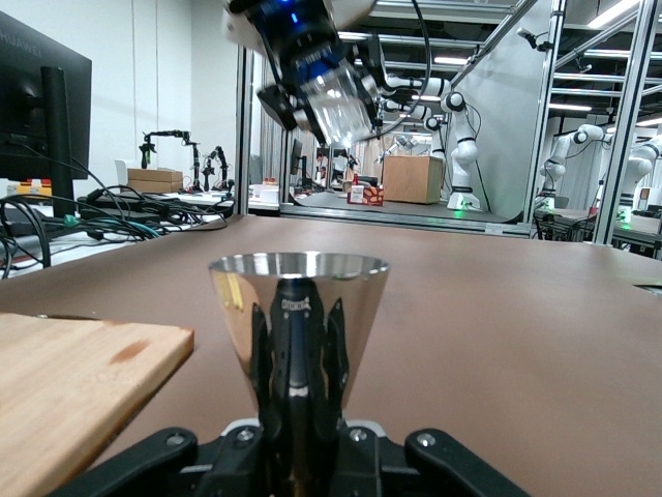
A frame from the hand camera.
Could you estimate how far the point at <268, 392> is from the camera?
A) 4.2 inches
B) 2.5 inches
A
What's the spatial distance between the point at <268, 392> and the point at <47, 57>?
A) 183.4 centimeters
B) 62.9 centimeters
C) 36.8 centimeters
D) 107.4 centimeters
D
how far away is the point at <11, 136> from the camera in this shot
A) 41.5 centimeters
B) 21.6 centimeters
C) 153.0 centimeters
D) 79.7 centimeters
D
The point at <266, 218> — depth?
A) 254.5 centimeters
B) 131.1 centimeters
B
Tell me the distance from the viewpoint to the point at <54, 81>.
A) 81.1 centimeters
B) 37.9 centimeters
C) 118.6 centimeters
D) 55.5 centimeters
A
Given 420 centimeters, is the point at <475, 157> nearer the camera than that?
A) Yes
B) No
A
